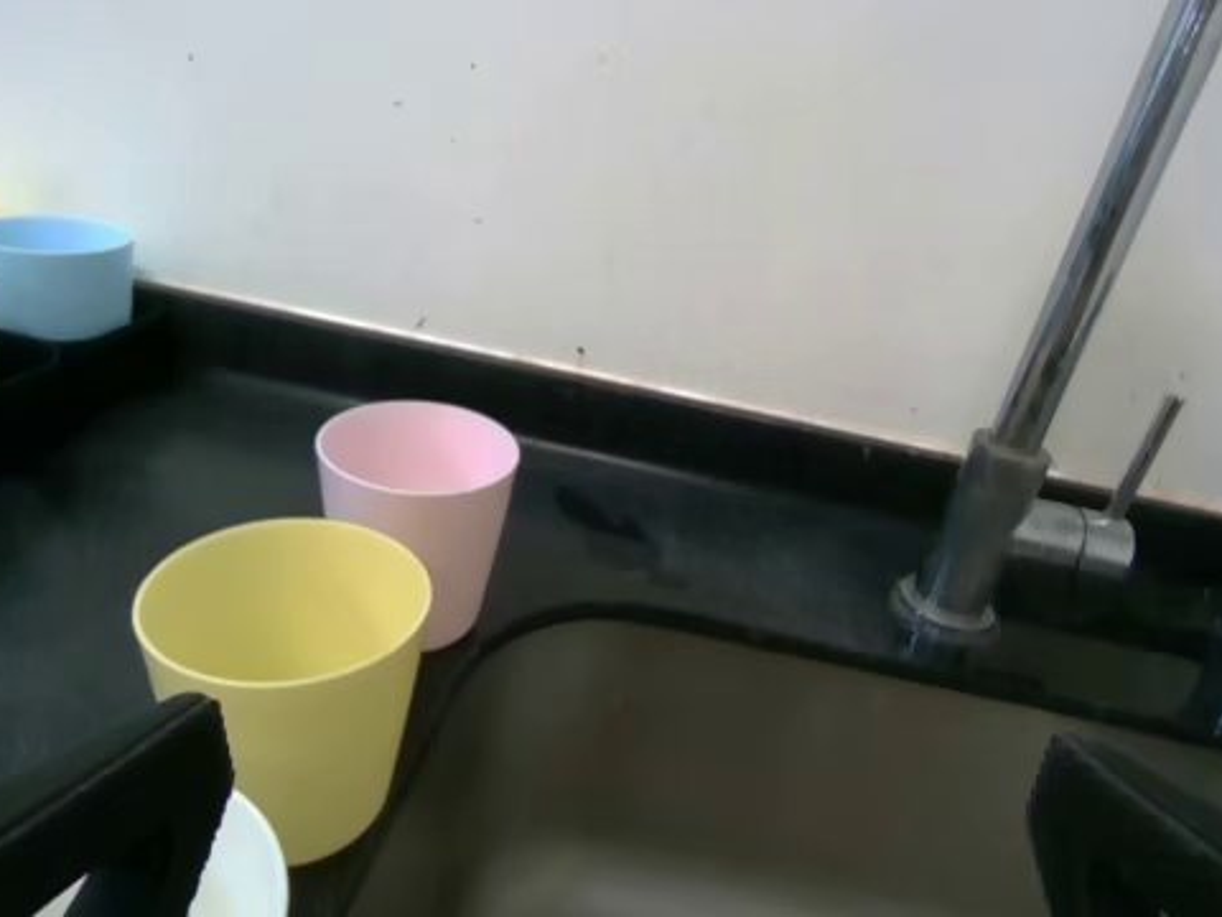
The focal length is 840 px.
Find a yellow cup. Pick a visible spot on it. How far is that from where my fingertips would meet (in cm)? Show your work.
Where the fingertips would meet: pixel (633, 762), depth ~ 9.7 cm
Yellow cup: pixel (281, 610), depth ~ 26.8 cm
Ahead = object depth - fingertip depth = 26.8 - 9.7 = 17.1 cm
Right of the fingertips ~ -11.3 cm
Down from the fingertips ~ 1.2 cm
Straight-line distance = sqrt(ahead**2 + right**2 + down**2) = sqrt(17.1**2 + (-11.3)**2 + 1.2**2) = 20.5 cm
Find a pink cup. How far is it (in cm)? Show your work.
Location: (416, 457)
Edges: (325, 498), (498, 541)
Apparent span = sqrt((498 - 325)**2 + (541 - 498)**2) = 178 px
Actual span ~ 6.6 cm
Distance from the camera = focal length * actual span / apparent span = 840 * 6.6 / 178 = 31.1 cm
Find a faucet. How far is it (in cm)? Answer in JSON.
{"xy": [1004, 523], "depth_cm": 38.3}
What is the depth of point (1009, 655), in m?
0.399
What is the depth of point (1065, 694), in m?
0.380
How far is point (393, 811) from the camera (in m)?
0.263
